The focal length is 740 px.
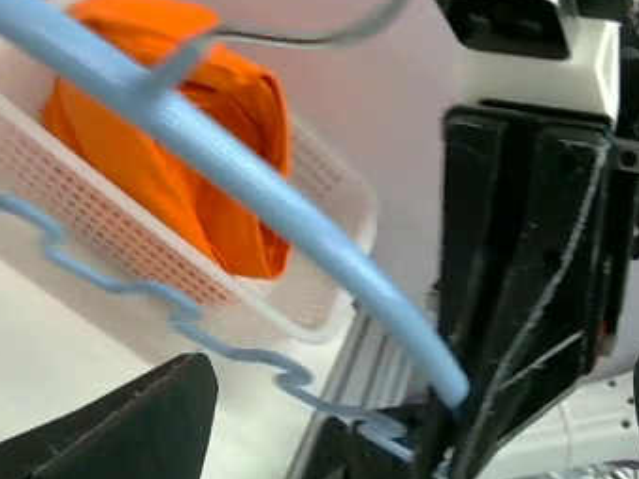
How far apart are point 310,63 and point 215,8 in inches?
4.20

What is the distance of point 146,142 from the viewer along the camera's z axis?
0.562 m

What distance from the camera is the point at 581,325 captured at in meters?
0.256

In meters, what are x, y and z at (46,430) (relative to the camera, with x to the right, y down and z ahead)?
(-0.038, 0.027, 0.107)

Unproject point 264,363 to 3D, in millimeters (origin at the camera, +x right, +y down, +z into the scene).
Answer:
(-51, 118, 711)

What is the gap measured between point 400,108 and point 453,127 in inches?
20.27

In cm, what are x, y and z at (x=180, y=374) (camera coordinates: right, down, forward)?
(-2.5, 2.4, 13.5)

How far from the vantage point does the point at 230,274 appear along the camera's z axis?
630 millimetres

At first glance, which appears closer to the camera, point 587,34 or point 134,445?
point 134,445

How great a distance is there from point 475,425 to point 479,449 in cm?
1.1

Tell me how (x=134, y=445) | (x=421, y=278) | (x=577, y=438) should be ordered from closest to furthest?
(x=134, y=445)
(x=577, y=438)
(x=421, y=278)

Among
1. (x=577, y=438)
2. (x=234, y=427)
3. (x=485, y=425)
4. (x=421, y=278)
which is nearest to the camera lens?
(x=485, y=425)

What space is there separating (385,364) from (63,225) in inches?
14.45

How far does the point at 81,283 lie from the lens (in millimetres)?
637

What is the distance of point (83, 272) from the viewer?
63.7cm

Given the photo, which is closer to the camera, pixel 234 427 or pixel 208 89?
pixel 208 89

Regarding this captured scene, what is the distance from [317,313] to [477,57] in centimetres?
43.0

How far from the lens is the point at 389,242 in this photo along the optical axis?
85.2cm

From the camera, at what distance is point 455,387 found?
0.226 metres

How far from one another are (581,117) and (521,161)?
0.025 m

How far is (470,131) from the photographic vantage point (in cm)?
25.1

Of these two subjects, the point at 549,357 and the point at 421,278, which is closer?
the point at 549,357

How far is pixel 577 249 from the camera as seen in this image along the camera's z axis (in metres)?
0.246
